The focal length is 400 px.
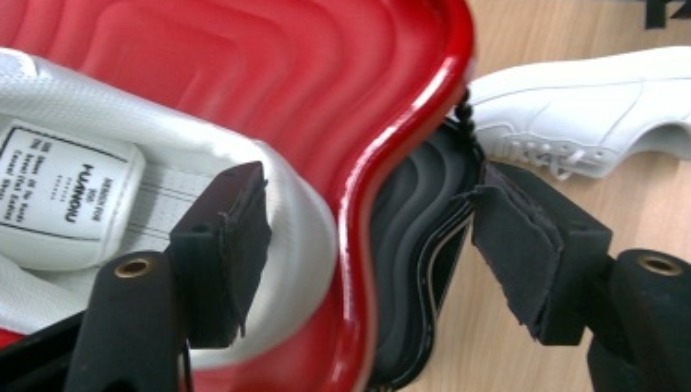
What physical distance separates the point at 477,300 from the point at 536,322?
1.332ft

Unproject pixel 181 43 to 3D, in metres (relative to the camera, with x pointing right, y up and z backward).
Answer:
(-0.087, 0.081, -0.212)

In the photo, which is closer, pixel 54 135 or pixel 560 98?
pixel 54 135

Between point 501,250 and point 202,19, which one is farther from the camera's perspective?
point 202,19

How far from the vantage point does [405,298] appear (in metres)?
0.391

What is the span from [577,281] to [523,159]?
0.415m

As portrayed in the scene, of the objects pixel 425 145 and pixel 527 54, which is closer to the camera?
pixel 425 145

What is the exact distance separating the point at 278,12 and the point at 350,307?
0.161 m

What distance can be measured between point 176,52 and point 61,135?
0.080 meters

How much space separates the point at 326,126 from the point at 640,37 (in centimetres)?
48.3

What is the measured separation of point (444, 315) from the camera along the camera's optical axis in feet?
1.547

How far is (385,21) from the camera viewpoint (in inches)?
8.80

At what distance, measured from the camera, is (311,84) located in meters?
0.215

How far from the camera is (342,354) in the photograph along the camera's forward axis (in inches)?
7.28

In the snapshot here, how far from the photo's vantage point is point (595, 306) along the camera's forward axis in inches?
2.94

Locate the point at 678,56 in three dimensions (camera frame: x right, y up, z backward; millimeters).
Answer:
(323, 135, -388)

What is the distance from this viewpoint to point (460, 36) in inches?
8.27

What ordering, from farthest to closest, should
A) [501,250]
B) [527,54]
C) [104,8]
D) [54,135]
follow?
[527,54]
[104,8]
[54,135]
[501,250]

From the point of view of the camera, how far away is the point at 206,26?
0.214 metres

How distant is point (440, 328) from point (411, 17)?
1.184 feet

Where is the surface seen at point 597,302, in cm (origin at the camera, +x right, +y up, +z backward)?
(4.7, -2.0, -7.4)

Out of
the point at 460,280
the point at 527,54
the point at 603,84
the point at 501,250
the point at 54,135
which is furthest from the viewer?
the point at 527,54

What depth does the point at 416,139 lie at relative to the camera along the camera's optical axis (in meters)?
0.213
